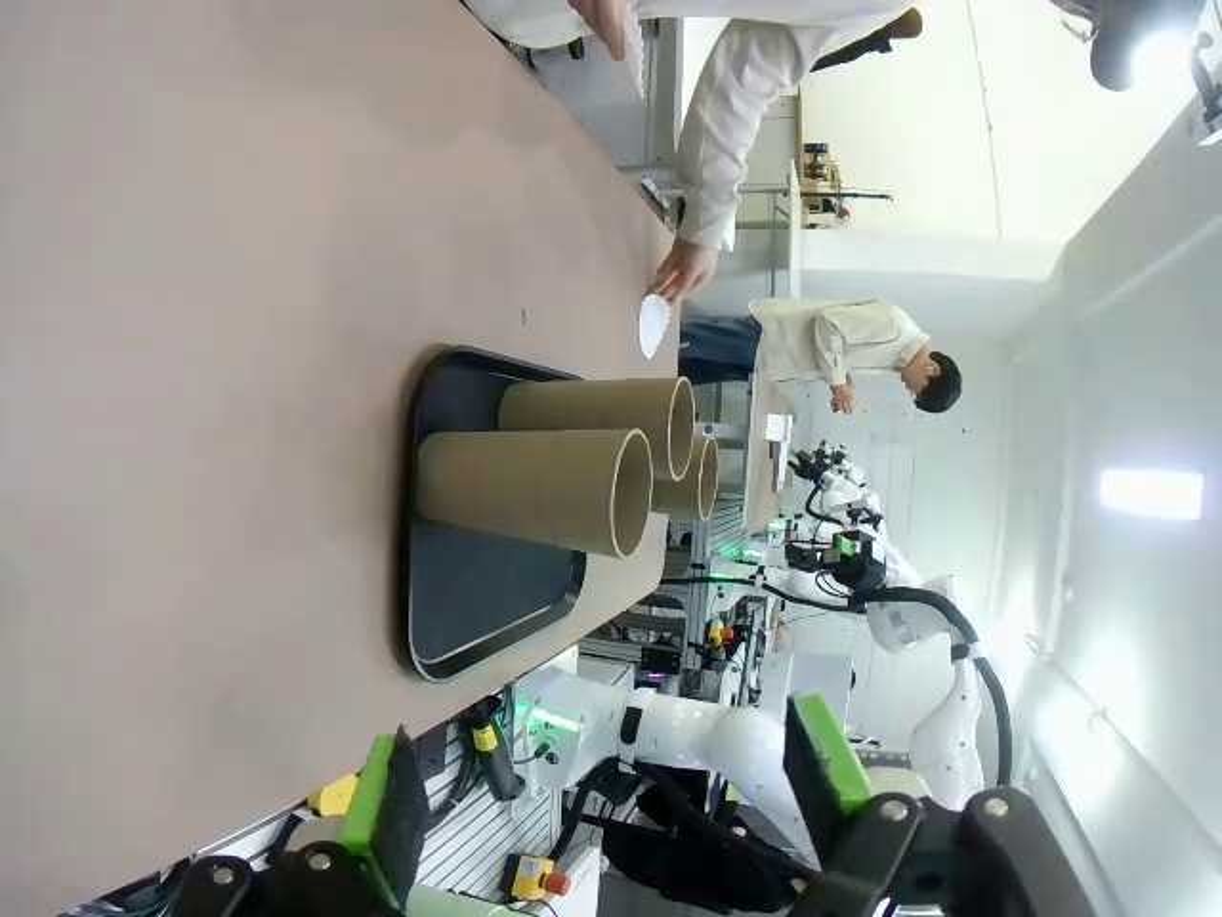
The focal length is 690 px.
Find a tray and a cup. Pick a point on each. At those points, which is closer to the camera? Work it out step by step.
Tray: pixel (478, 591), depth ≈ 59.1 cm
Cup: pixel (569, 488), depth ≈ 42.8 cm
Compare the depths: 42.8 < 59.1
Answer: cup
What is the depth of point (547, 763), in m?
1.025
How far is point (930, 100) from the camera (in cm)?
347.9
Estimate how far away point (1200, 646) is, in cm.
196.7
